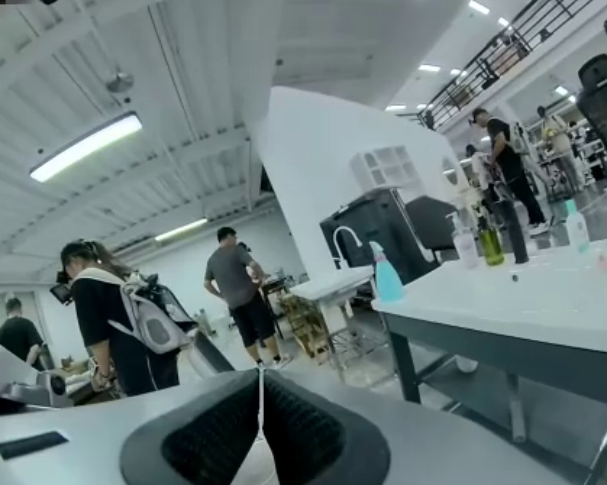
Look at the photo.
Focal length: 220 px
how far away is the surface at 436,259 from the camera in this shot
about 1.72 metres
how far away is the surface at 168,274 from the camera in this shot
about 4.29 metres
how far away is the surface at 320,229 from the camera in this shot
about 2.13 metres
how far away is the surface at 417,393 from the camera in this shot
about 0.68 metres
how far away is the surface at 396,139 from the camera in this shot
about 3.69 metres
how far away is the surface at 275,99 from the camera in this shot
about 3.25 metres
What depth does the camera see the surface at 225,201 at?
about 4.10 metres
